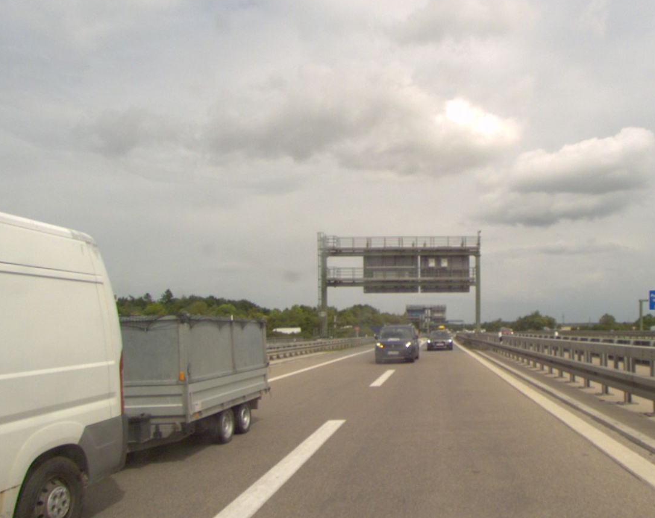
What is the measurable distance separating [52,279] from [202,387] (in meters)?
2.58

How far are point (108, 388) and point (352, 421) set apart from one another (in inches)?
222

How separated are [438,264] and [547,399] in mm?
41520

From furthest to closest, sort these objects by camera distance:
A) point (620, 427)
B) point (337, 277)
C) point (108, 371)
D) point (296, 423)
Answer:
1. point (337, 277)
2. point (296, 423)
3. point (620, 427)
4. point (108, 371)

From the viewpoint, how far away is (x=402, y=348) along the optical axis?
24335mm

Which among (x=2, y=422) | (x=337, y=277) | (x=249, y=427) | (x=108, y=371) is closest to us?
(x=2, y=422)

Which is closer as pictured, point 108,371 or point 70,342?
point 70,342

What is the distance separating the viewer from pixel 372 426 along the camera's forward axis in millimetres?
9162

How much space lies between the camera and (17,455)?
3.97 m

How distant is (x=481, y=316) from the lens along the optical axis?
50.1 m

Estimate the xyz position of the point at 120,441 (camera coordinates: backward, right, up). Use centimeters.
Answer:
(-503, -173, -160)

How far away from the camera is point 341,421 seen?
387 inches

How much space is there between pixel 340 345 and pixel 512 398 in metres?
38.8

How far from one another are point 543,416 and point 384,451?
374 centimetres

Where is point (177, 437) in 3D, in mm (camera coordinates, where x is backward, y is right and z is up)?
(-6609, -1676, -2081)

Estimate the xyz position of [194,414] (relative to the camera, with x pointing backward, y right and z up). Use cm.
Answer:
(-675, -150, -185)

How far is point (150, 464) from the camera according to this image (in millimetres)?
7293

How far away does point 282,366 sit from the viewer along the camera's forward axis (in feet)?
89.4

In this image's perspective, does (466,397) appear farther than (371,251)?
No

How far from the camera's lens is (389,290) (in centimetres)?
5307

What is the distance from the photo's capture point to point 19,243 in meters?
4.46

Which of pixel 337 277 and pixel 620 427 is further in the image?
pixel 337 277

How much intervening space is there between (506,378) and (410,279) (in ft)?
115
